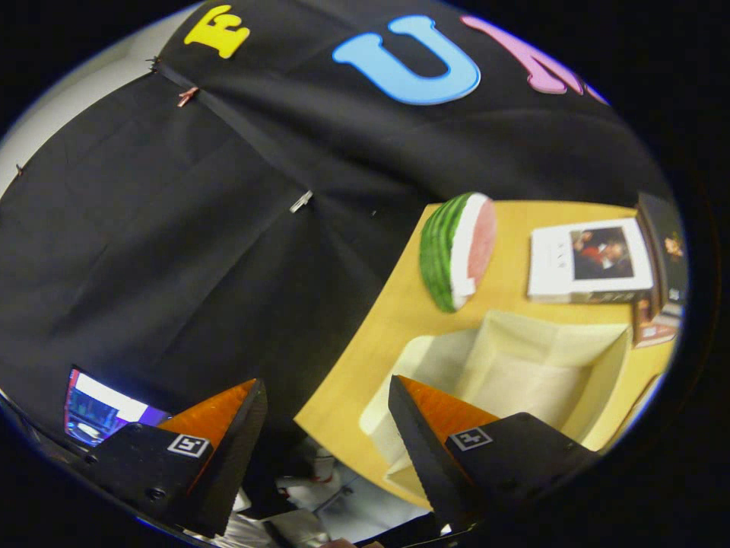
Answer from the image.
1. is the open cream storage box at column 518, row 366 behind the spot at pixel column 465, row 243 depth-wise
No
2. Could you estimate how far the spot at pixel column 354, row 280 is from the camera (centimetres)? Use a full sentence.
From the lens, the spot at pixel column 354, row 280 is about 106.7 centimetres away.
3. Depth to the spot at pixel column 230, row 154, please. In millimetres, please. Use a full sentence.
In camera coordinates, the spot at pixel column 230, row 154 has a depth of 712 millimetres.
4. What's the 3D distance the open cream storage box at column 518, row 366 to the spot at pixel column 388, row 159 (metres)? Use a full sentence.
Between the open cream storage box at column 518, row 366 and the spot at pixel column 388, row 159, the distance is 0.722 metres.
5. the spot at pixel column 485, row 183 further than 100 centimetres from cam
No
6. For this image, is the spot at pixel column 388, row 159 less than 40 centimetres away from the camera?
No
